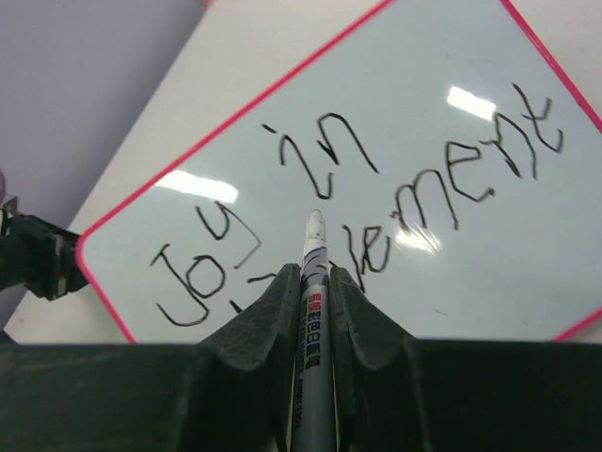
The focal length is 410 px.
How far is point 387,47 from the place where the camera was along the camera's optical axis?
1.054ft

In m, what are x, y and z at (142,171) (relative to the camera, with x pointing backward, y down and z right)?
(-0.684, -0.089, -0.259)

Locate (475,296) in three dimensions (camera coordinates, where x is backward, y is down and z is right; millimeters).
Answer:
(-313, 55, 138)

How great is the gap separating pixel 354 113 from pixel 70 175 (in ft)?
2.011

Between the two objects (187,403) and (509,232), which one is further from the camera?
(509,232)

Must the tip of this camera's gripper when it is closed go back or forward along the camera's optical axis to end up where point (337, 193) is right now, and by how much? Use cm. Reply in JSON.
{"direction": "forward", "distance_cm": 18.1}

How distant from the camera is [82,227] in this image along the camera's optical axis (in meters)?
0.697

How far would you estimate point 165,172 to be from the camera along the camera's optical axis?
0.356 m

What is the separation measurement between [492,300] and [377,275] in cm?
9.1

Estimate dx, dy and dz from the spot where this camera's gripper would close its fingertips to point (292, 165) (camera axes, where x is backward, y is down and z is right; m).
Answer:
(-0.187, -0.068, -0.012)

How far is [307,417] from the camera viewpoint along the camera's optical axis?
88mm

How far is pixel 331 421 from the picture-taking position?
0.287 feet

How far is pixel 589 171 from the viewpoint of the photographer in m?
0.297

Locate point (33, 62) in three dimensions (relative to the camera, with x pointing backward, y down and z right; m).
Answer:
(-0.656, -0.256, -0.419)

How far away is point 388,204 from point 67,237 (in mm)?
392

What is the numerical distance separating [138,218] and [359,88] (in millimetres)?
218

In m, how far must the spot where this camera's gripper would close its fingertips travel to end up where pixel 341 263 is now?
0.184

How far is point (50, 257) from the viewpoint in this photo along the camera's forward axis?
1.487ft

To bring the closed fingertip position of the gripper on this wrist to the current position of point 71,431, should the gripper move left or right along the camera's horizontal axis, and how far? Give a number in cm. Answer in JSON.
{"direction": "left", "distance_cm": 2.1}

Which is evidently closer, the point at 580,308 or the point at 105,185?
the point at 580,308

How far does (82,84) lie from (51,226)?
1.106 feet

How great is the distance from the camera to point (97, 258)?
0.369m

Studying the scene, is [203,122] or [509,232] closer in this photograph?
[509,232]

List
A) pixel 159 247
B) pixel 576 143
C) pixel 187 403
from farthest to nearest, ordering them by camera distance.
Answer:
1. pixel 159 247
2. pixel 576 143
3. pixel 187 403

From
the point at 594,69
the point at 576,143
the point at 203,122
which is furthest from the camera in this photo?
the point at 203,122

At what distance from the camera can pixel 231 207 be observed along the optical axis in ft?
1.136

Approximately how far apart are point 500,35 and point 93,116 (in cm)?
68.7
